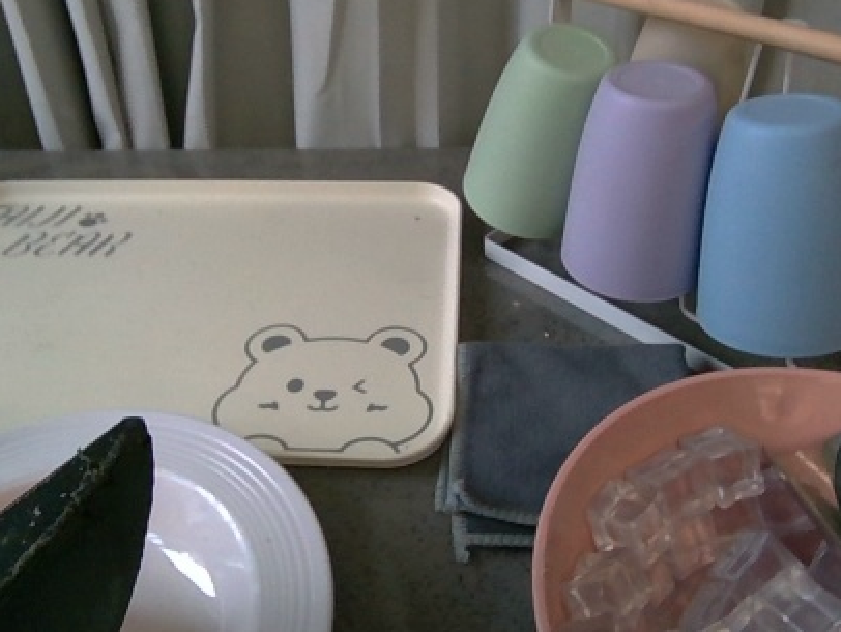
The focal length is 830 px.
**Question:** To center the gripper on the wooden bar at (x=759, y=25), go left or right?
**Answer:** Right.

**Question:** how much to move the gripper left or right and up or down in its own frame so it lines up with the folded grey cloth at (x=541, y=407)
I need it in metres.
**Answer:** Right by 0.048 metres, down by 0.200 metres.

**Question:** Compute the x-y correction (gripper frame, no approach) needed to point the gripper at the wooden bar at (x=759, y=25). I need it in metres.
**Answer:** Right by 0.156 metres, down by 0.034 metres.

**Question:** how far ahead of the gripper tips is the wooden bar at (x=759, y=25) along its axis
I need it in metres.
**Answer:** 0.338 metres.

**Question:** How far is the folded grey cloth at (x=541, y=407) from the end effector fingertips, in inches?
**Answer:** 12.6 inches.

